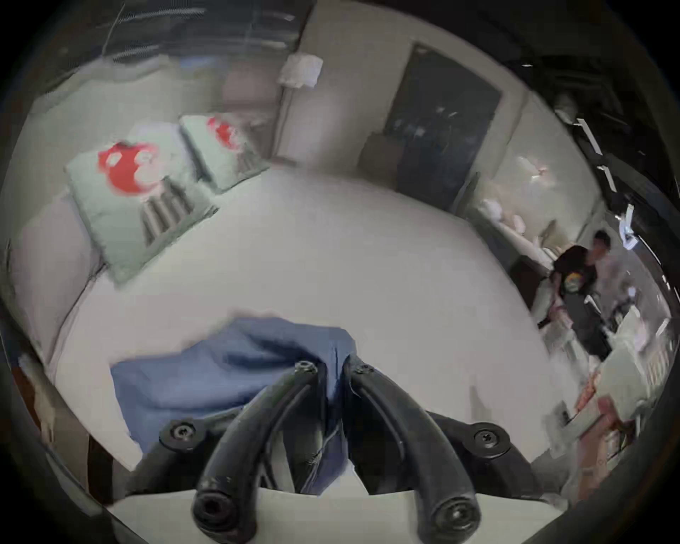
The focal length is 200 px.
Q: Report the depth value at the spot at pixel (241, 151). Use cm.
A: 76.2 cm
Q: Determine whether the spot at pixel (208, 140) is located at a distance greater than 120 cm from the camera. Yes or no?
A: no
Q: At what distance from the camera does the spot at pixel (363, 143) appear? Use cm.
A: 228.7 cm
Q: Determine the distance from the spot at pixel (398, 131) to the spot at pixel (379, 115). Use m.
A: 0.323 m
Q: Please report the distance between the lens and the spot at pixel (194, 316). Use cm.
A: 32.6 cm
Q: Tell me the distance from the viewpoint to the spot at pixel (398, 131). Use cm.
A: 216.1 cm
